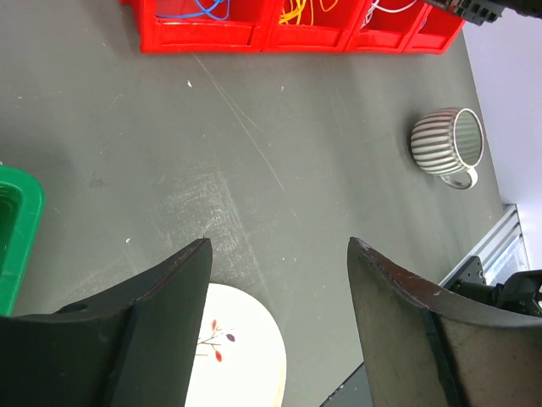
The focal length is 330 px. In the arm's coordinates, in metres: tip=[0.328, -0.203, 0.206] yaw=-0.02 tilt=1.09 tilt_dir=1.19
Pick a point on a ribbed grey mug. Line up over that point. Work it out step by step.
Ribbed grey mug: pixel (446, 139)
Where the gripper would land: (165, 242)
Error right in the image ≈ 0.363 m
Error up in the image ≈ 0.142 m
Image right, in the arm's axes = (cos(yaw), sin(yaw)) = (cos(-0.02), sin(-0.02)) = (1.000, -0.020)
Image up, in the arm's axes = (-sin(yaw), cos(yaw)) = (0.020, 1.000)
Move = error right · image right + error up · image up = 0.363 · (1.000, -0.020) + 0.142 · (0.020, 1.000) = (0.366, 0.135) m
Target = tip + move = (0.328, -0.203) + (0.366, 0.135) = (0.694, -0.068) m
Length of the move = √(0.366² + 0.135²) = 0.390 m
Lined up before the move (within 0.02 m)? 0.390 ≥ 0.02, so no
